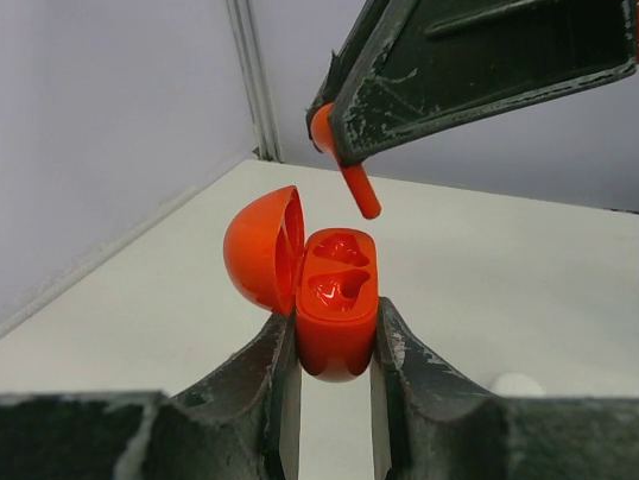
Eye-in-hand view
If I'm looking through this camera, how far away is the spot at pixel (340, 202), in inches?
Approximately 30.1 inches.
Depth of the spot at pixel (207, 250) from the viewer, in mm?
The depth is 699 millimeters.
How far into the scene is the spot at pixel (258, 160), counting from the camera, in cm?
I'd say 93.5 centimeters.
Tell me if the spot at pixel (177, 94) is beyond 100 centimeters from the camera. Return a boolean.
False
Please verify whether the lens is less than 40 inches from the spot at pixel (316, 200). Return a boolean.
True
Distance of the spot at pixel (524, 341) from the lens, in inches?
It's roughly 18.8 inches from the lens.
